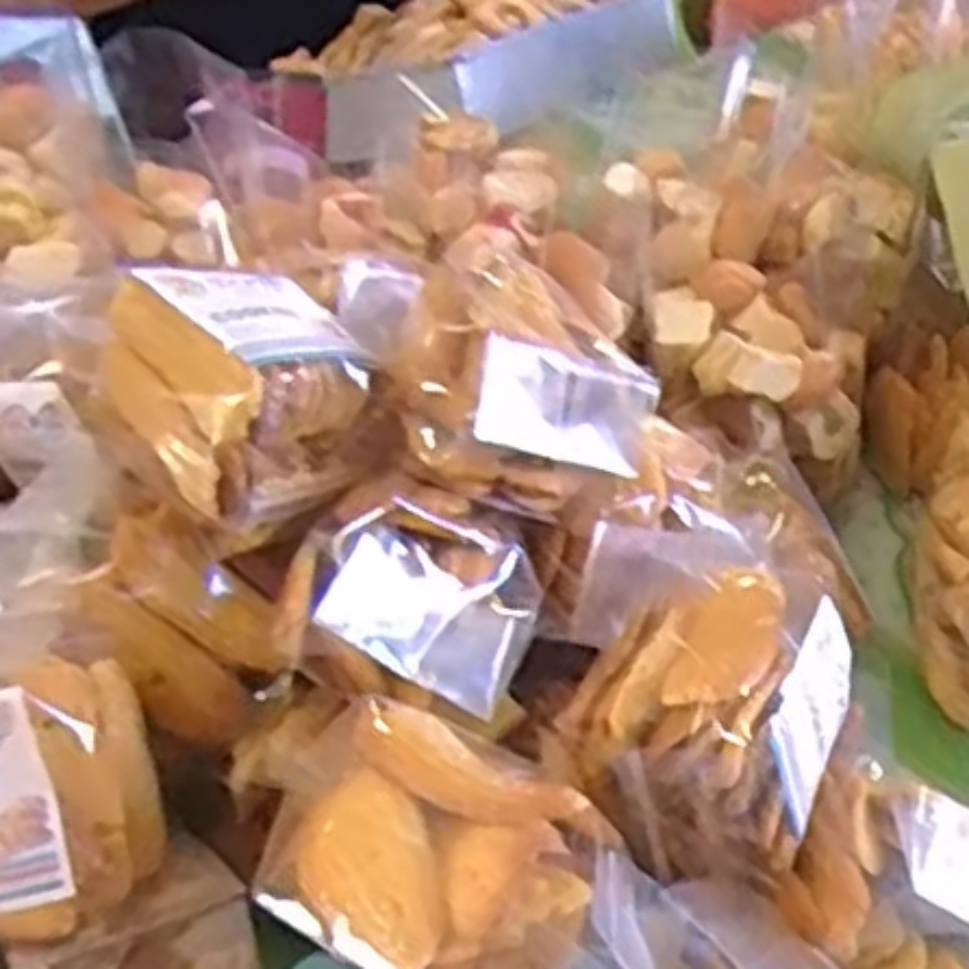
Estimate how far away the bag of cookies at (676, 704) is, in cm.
49.6
